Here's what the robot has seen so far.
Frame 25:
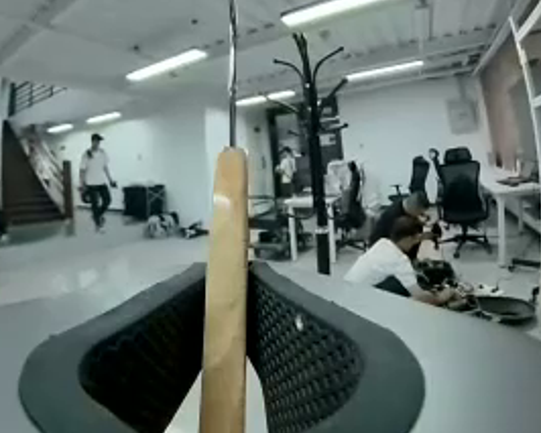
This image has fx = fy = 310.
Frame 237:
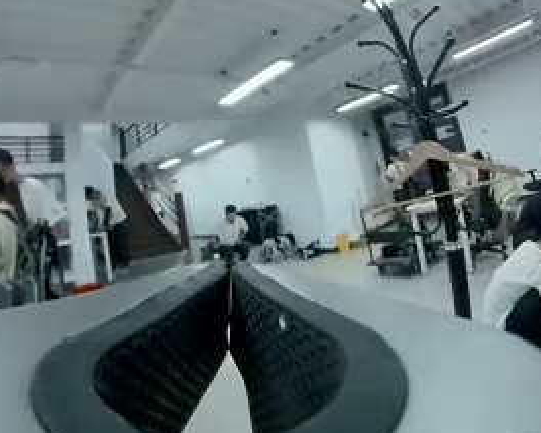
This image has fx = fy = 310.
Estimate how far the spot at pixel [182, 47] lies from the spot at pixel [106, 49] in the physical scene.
2.7 feet
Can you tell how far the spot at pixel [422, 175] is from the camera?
11.6 feet
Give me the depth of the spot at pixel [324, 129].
17.1 feet
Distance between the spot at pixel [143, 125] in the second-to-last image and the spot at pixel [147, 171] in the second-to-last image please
3.0 feet
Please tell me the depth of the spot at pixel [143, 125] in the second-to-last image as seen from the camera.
17.3 feet
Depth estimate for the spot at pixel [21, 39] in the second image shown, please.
6.3 feet
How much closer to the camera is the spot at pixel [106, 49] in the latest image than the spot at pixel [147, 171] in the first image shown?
9.8 feet
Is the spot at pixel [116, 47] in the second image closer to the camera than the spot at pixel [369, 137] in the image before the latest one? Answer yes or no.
yes
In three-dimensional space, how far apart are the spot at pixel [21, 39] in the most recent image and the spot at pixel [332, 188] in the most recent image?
15.8 feet
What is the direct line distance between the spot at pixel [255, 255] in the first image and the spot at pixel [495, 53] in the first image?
14.6 feet
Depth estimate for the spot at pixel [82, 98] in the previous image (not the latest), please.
15.4 feet
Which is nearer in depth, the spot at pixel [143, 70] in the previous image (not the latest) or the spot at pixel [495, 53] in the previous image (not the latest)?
the spot at pixel [143, 70] in the previous image (not the latest)
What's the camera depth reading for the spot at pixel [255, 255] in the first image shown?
13.7 feet
